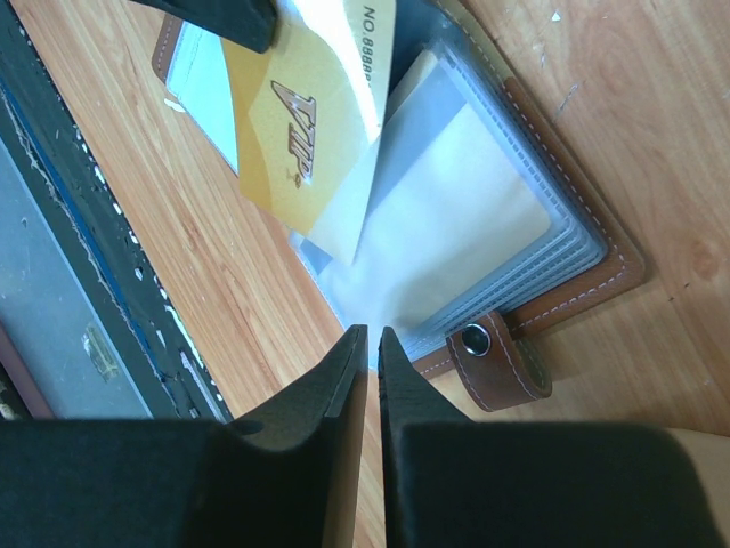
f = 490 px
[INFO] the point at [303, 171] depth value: 15 cm
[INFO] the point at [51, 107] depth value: 31 cm
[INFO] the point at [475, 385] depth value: 14 cm
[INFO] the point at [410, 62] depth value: 12 cm
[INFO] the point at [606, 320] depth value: 12 cm
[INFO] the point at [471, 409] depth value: 17 cm
